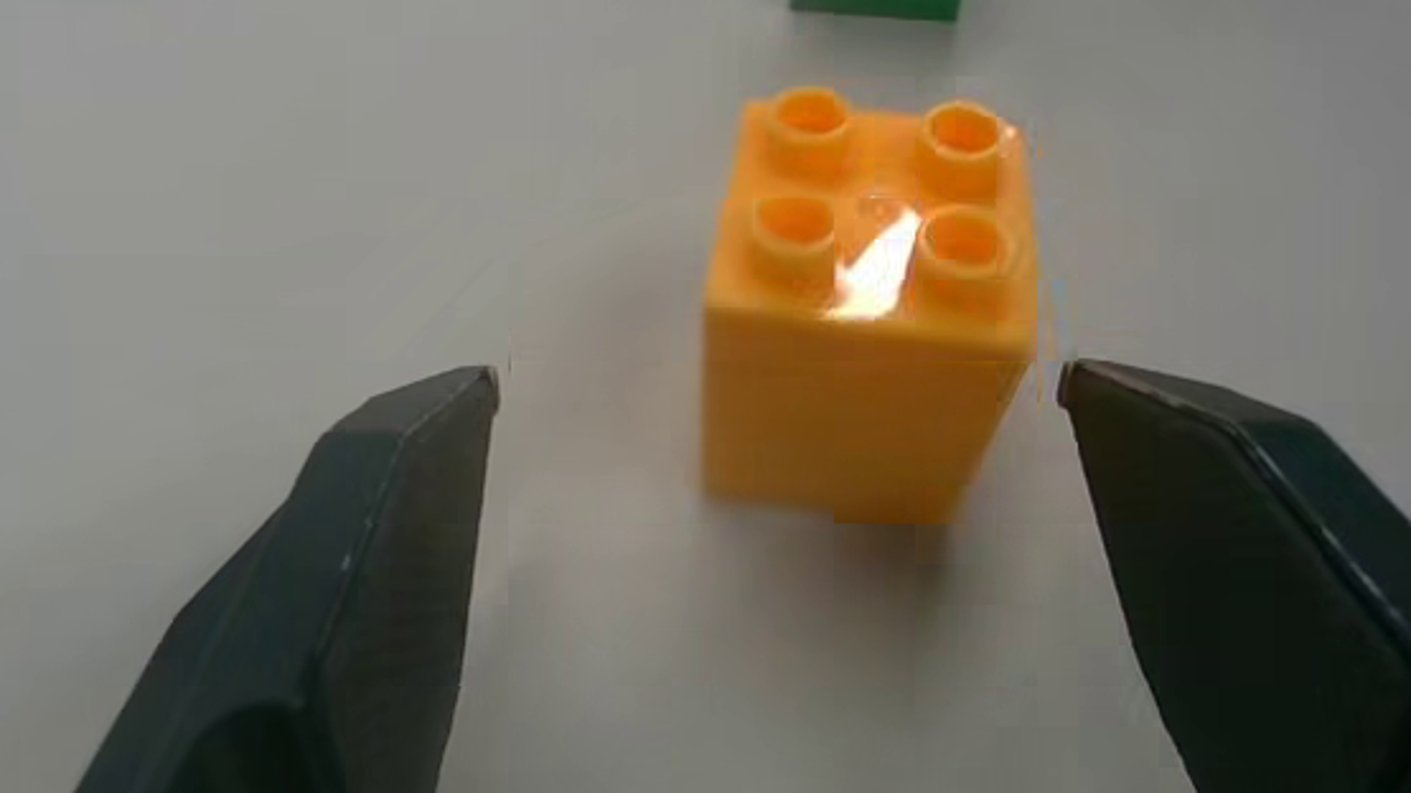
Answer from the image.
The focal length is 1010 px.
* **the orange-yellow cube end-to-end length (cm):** 4.6
